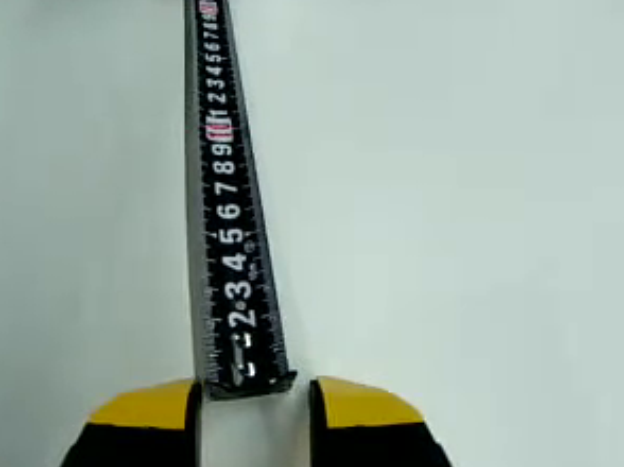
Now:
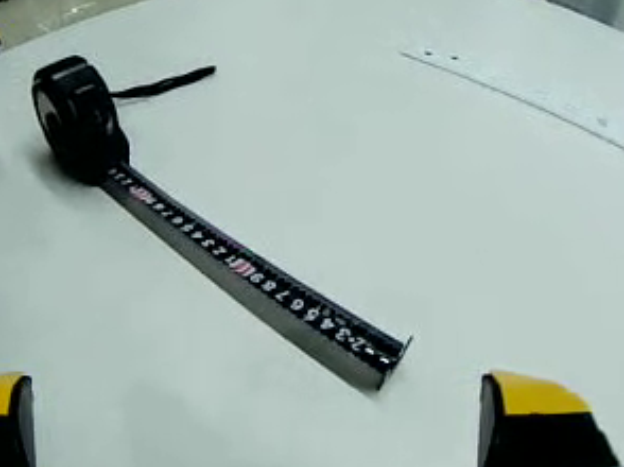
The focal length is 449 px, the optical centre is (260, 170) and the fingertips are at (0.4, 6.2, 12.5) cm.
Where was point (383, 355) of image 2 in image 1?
[256, 366]
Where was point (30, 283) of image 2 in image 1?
[47, 48]
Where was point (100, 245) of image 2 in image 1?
[138, 42]
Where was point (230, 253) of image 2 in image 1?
[225, 106]
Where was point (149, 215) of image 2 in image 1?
[193, 30]
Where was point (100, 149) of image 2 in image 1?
out of view
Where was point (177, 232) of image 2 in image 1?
[198, 57]
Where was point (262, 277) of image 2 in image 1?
[228, 151]
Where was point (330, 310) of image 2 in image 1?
[254, 247]
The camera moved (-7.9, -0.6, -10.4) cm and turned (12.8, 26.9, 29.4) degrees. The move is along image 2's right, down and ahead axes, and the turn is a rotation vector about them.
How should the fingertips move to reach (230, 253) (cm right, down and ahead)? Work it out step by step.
In image 1: (225, 106)
Lens distortion: small
Without the rotation = (225, 106) rotated by (-12.8, -26.9, -29.4) degrees = (-10, 292)
Disparity in x = -10 - 230 = -240 px
Pixels from centre = -10 - 260 = -270 px
Depth = (focal length * move right - pixels from centre * move ahead) / disparity = (449 * (-7.9) - (-270) * (-10.4)) / (-240) = (-3547.1 - 2808) / (-240) = -6355.1 / (-240) = 26.5 cm
Right of the camera = (x - centre x) * depth / focal length = (230 - 260) * 26.5 / 449 = -1.8 cm
Down from the camera = (y - centre y) * depth / focal length = (253 - 170) * 26.5 / 449 = 4.9 cm
From the fingertips = (right, down, depth) - fingertips = (-1.8, 4.9, 26.5) - (0.4, 6.2, 12.5) = (-2.2, -1.3, 14.0) cm
Between the fingers? no
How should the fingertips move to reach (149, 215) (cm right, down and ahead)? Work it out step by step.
In image 1: (193, 30)
Lens distortion: small
Without the rotation = (193, 30) rotated by (-12.8, -26.9, -29.4) degrees = (-93, 233)
Disparity in x = -93 - 149 = -242 px
Pixels from centre = -93 - 260 = -353 px
Depth = (focal length * move right - pixels from centre * move ahead) / disparity = (449 * (-7.9) - (-353) * (-10.4)) / (-242) = (-3547.1 - 3671.2) / (-242) = -7218.3 / (-242) = 29.8 cm
Right of the camera: about -7.5 cm
Down from the camera: about 3.1 cm
From the fingertips = (right, down, depth) - fingertips = (-7.5, 3.1, 29.8) - (0.4, 6.2, 12.5) = (-7.9, -3.1, 17.3) cm
Between the fingers? no
